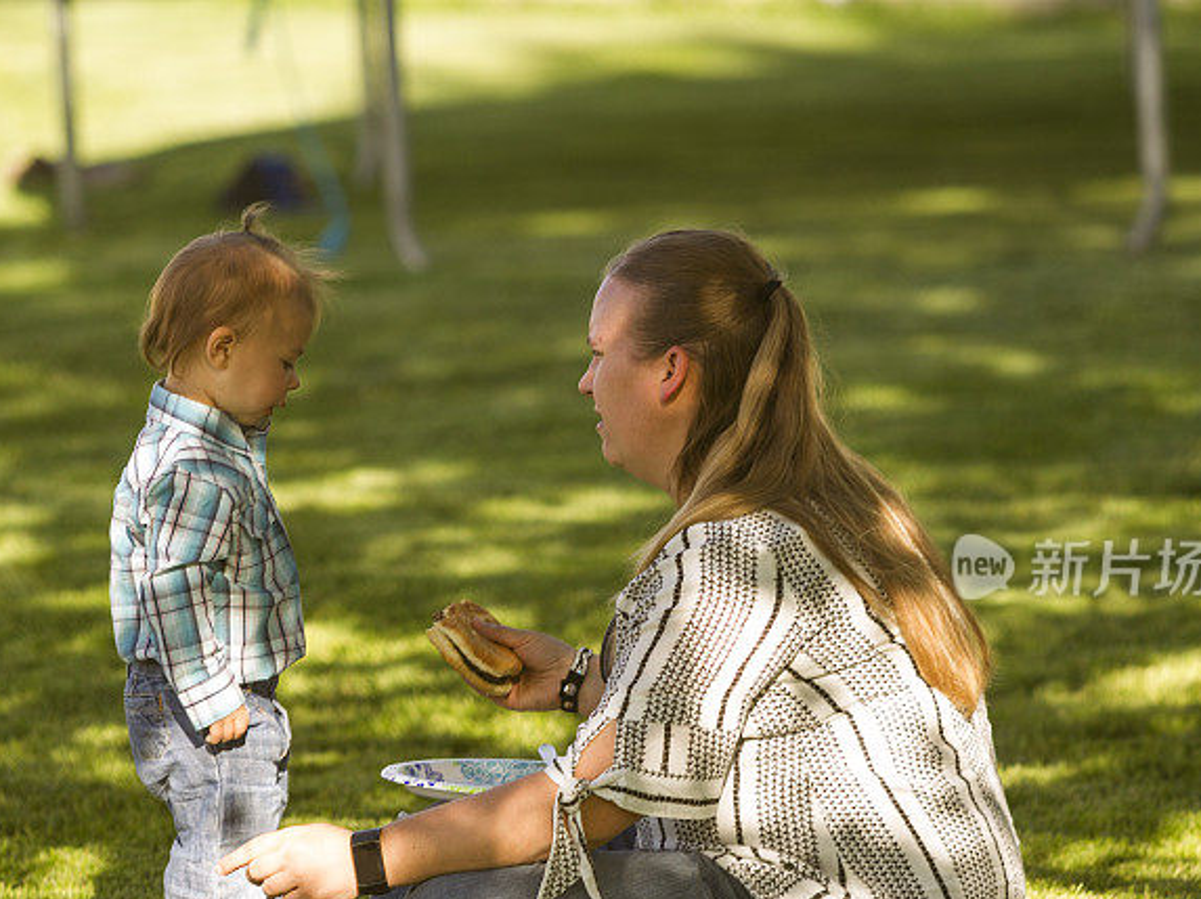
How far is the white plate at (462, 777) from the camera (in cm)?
768.0
